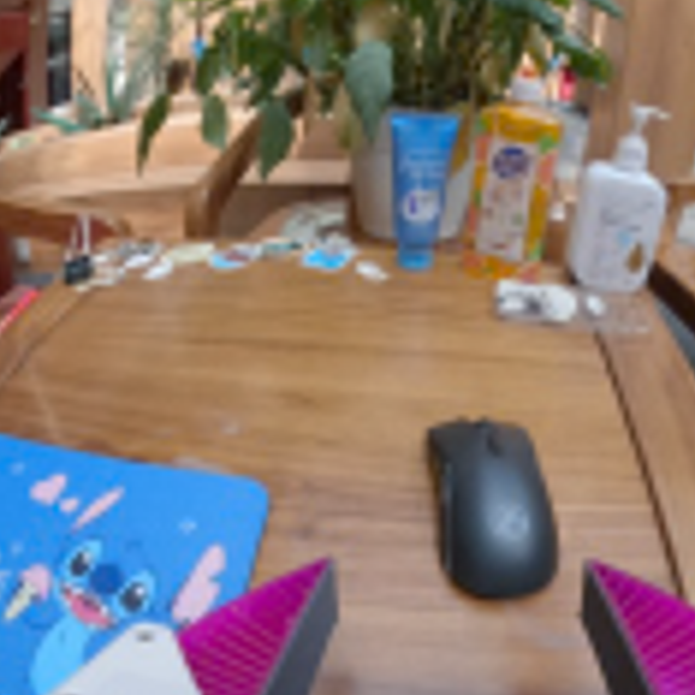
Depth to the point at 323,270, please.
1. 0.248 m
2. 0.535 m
2.
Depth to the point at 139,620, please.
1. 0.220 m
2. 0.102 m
1.
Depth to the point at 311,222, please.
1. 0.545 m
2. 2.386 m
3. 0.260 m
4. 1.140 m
4.
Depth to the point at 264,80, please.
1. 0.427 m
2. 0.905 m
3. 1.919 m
2.
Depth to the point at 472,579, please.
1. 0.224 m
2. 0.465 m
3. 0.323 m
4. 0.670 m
1.
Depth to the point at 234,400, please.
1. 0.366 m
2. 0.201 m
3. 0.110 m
1.
